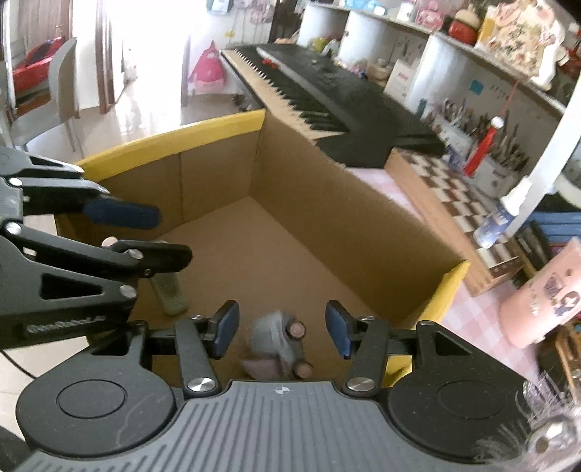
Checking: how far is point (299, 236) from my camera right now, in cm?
29.9cm

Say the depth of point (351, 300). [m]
0.265m

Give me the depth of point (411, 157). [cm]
42.8cm

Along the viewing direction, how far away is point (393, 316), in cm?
23.7cm

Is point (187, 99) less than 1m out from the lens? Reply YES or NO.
NO

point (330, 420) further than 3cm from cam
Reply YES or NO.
YES

